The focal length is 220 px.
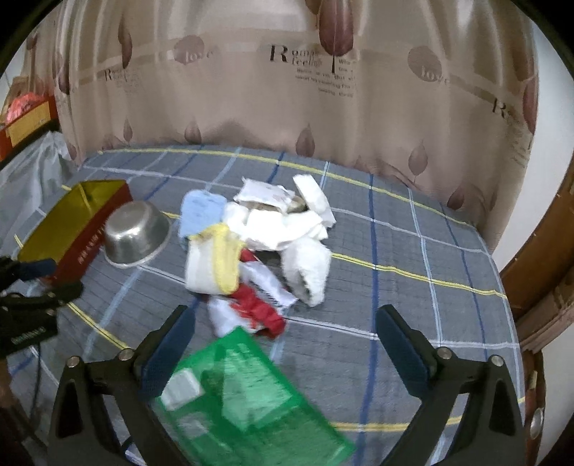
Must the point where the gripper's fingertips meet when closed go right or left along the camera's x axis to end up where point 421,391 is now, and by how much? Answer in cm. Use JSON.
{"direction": "right", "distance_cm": 5.0}

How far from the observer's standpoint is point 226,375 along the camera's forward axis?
131 millimetres

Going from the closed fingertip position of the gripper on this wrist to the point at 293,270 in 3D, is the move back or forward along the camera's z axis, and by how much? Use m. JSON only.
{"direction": "forward", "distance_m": 0.103}

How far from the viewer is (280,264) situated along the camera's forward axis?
0.289 m

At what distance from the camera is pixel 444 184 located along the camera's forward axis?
1.422 feet

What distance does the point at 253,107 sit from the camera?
1.376ft

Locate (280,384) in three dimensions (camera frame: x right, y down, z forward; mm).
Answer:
(-4, 99, 132)

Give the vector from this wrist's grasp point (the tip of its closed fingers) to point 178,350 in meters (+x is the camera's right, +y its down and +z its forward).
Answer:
(-0.050, 0.013, -0.045)

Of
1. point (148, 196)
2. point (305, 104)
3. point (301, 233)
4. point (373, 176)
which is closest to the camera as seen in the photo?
point (301, 233)

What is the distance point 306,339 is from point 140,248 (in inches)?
9.69

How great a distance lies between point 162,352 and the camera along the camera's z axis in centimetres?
7.1

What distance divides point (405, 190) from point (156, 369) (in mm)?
542

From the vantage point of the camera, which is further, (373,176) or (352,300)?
(373,176)

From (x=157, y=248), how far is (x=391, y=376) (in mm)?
343

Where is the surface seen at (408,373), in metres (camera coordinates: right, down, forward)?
(0.050, 0.053, 0.068)

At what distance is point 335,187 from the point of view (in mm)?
433

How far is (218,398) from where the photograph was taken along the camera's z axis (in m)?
0.118

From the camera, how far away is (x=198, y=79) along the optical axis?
37.5 cm

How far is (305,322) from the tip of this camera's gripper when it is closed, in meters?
0.118

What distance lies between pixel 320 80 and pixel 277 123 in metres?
0.145

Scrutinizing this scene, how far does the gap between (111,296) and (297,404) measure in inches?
10.03

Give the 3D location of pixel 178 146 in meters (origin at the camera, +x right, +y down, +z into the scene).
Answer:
(-0.291, -0.264, 0.508)

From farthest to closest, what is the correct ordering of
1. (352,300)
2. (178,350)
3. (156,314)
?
(352,300), (156,314), (178,350)

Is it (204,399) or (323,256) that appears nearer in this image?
(204,399)

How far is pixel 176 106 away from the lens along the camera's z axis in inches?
16.81

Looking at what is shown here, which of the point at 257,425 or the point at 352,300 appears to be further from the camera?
the point at 352,300

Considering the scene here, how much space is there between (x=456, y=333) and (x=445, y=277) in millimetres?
104
